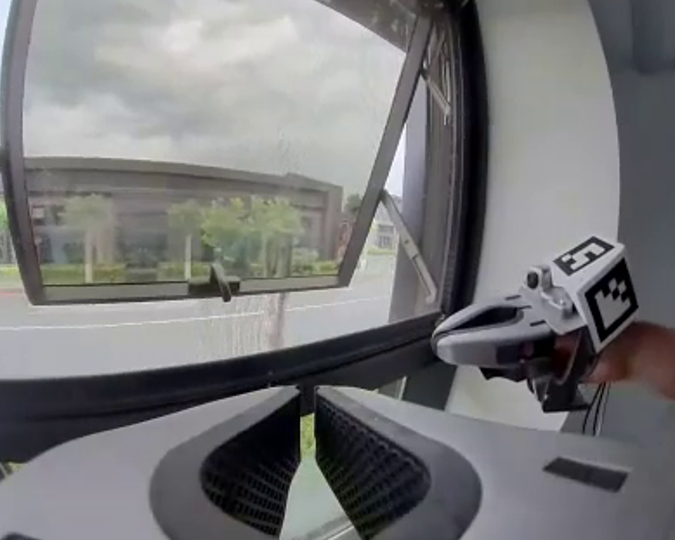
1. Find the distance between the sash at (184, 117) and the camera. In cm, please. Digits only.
38
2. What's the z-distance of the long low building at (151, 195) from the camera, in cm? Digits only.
42
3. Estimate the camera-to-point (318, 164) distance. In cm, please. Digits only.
59
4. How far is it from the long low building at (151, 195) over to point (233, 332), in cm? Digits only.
38
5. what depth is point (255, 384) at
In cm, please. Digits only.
31
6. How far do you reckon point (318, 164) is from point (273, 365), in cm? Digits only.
46
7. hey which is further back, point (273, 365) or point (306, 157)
point (306, 157)
